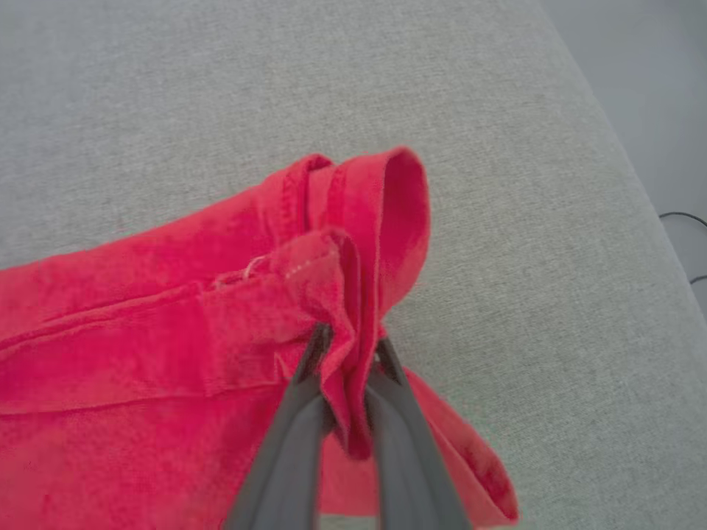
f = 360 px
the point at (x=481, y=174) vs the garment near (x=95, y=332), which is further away point at (x=481, y=174)
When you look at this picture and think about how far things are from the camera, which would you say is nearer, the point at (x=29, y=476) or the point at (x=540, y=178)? point at (x=29, y=476)
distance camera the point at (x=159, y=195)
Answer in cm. 18.6
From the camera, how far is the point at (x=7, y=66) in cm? 21.3
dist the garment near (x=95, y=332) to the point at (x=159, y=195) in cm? 7.5
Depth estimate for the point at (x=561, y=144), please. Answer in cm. 21.4
